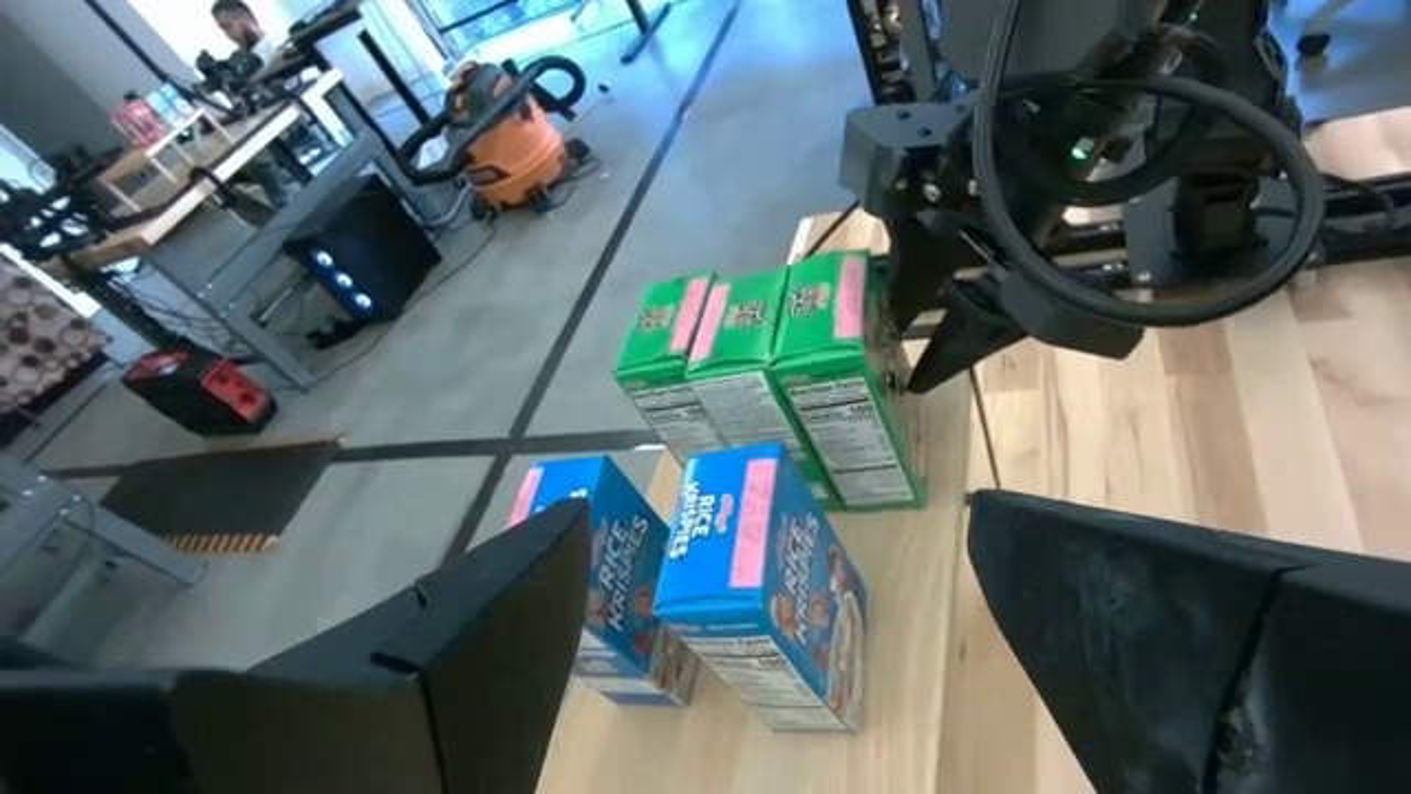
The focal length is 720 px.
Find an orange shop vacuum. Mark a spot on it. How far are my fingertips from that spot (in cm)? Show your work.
Where the fingertips would meet: pixel (779, 529), depth: about 11.0 cm
Orange shop vacuum: pixel (516, 157), depth: about 315.0 cm
Ahead = object depth - fingertip depth = 315.0 - 11.0 = 304.0 cm
Right of the fingertips: about -87.7 cm
Down from the fingertips: about -110.9 cm
Distance = sqrt(ahead^2 + right^2 + down^2) = sqrt(304.0^2 + (-87.7)^2 + (-110.9)^2) = 335.3 cm
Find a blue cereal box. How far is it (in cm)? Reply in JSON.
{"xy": [761, 596], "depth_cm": 24.6}
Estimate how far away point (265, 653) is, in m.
2.059
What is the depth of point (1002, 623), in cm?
9.6
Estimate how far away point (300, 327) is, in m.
3.393
